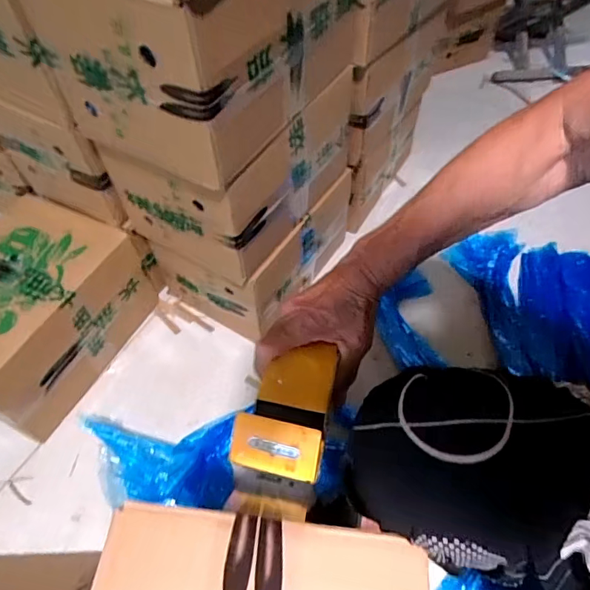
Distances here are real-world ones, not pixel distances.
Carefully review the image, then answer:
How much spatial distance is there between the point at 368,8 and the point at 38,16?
0.37 m

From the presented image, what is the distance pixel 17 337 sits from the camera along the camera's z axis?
0.59m

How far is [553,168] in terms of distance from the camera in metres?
0.36

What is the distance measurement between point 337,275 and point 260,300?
0.29m

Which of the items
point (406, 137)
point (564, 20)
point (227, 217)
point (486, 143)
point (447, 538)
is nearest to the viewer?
point (447, 538)

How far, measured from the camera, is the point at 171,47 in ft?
1.23

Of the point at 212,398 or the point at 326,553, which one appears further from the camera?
the point at 212,398

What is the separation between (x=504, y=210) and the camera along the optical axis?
15.09 inches

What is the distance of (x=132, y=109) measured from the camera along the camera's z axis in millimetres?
456

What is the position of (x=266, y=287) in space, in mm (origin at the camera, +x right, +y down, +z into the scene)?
(-43, -12, 702)

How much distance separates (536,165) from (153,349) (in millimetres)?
636

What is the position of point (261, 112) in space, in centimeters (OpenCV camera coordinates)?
(-3.5, -19.5, 48.9)

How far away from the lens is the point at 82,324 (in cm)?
66.2

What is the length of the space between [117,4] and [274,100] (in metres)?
0.18

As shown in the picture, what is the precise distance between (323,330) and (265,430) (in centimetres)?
10.6

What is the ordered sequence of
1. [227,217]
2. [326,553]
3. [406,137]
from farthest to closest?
[406,137] → [227,217] → [326,553]

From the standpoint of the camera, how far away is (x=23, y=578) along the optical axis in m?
0.57

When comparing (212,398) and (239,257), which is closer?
(239,257)

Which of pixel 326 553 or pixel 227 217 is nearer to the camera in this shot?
pixel 326 553

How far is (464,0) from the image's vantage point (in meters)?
1.08

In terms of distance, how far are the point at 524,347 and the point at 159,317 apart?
0.63m

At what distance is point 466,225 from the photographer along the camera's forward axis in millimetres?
388

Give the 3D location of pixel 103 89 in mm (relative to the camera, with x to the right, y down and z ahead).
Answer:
(-191, -205, 458)
